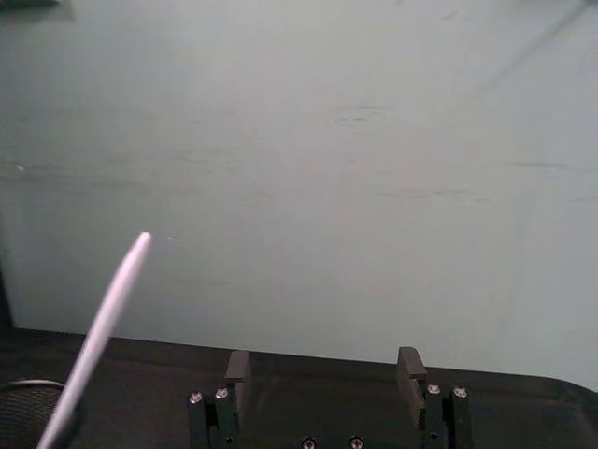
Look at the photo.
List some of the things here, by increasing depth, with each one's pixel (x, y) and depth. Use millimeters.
1. white stick: [124, 279]; 185 mm
2. black mesh cup: [26, 406]; 341 mm

